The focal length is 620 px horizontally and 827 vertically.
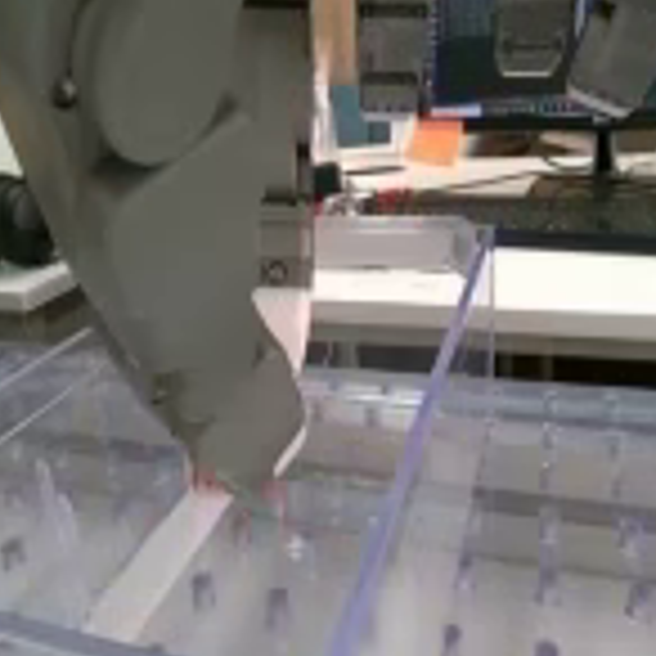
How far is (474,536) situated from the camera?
19.7 cm

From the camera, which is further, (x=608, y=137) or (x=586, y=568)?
(x=608, y=137)

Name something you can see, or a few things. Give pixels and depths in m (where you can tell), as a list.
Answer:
- clear container (384,527)
- pale strip (150,568)
- keyboard (577,226): 0.688 m

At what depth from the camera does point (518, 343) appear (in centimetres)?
56.4

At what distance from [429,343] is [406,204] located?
0.62m

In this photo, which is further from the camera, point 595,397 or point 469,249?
point 595,397

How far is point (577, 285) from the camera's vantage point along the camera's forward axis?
58.2 cm

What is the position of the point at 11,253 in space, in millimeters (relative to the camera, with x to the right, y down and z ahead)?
(-402, -72, 804)

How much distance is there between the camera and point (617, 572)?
0.18 metres

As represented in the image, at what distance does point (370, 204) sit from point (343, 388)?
0.68 metres

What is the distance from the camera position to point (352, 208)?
3.041ft

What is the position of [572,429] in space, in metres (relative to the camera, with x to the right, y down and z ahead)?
(0.099, 0.031, 0.244)

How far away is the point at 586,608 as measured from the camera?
6.59 inches

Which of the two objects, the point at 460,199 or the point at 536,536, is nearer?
the point at 536,536

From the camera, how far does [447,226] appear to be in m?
0.24

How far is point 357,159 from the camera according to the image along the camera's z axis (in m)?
1.27

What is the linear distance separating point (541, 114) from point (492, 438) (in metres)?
0.71

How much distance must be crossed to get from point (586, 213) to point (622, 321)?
24.6 centimetres
